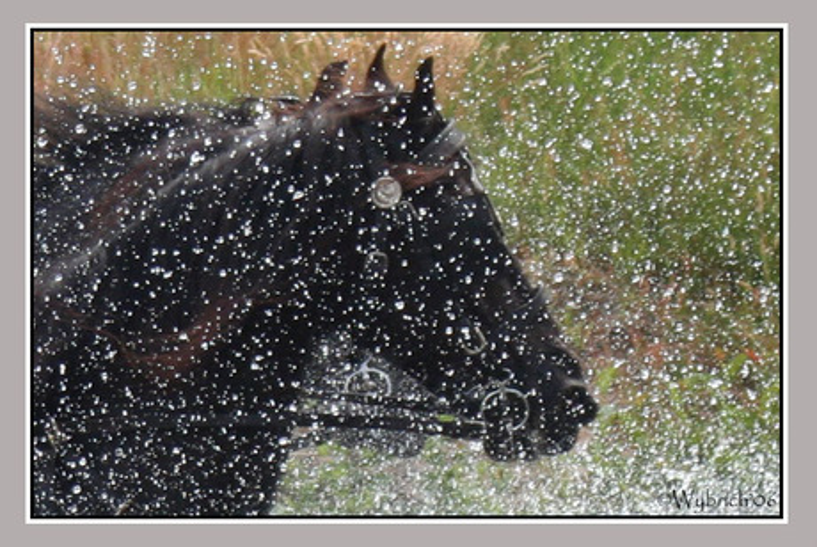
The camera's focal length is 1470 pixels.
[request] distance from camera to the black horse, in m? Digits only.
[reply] 2.61
